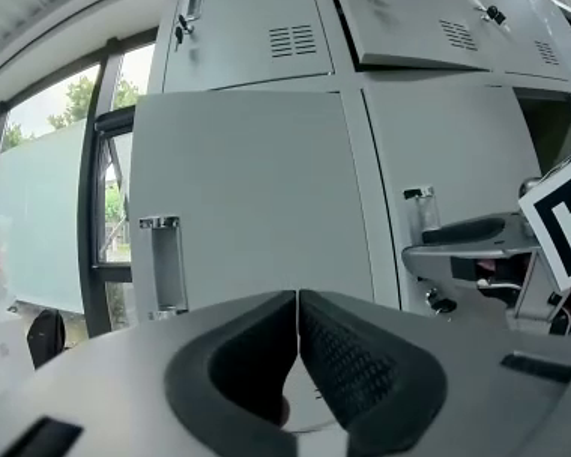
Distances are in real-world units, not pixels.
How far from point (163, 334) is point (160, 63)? ~404 mm.
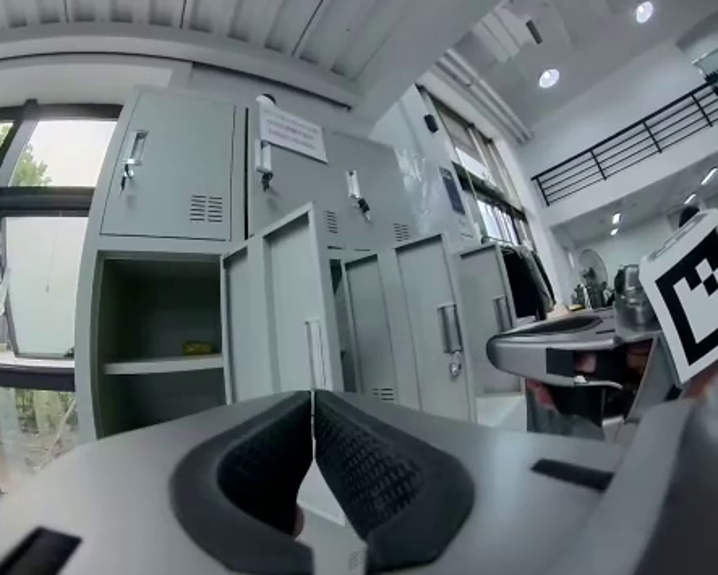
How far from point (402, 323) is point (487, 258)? ~346 mm.
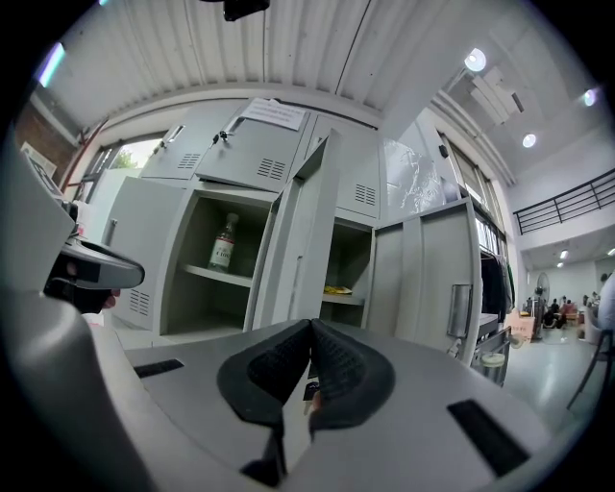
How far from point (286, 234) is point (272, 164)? ~293 mm.
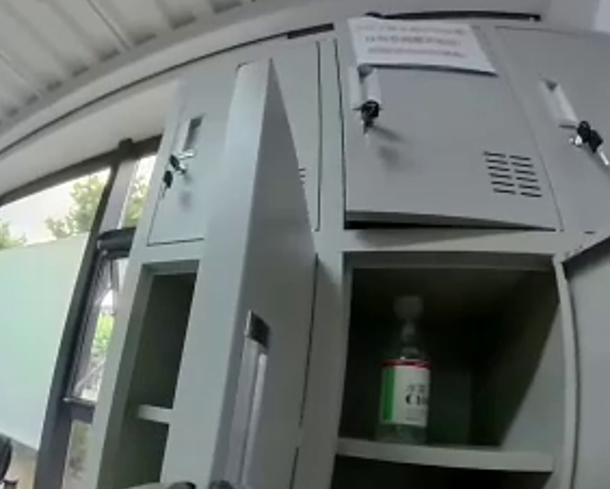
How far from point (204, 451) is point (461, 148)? ~452 mm.
